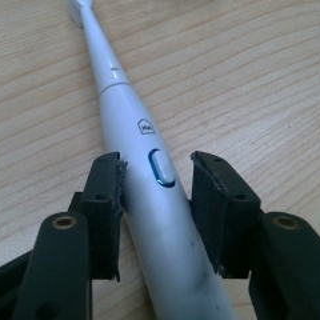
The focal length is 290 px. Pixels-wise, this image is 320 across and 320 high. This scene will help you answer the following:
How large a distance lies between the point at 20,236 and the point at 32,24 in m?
0.118

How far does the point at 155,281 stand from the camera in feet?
0.281

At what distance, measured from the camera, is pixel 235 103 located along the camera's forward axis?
0.489 ft

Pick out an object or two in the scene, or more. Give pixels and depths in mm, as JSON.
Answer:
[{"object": "white electric toothbrush", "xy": [138, 126], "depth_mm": 100}]

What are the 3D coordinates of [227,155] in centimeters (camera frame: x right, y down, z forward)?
(3.0, -0.2, 13.8)

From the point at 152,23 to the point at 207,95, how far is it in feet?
0.180

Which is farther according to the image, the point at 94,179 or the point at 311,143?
the point at 311,143

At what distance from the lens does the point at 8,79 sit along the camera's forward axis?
142 millimetres

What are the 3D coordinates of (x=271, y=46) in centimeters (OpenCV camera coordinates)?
(6.0, -6.2, 16.5)

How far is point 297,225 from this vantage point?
70mm

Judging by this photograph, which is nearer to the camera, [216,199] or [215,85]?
[216,199]

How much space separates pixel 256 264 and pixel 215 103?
0.301ft

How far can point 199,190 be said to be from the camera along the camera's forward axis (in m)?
0.090

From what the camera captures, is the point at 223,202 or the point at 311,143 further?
the point at 311,143

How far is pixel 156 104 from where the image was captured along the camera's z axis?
144 millimetres

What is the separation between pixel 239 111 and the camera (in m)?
0.148

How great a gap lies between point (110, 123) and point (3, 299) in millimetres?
66

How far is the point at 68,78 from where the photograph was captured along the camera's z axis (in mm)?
145
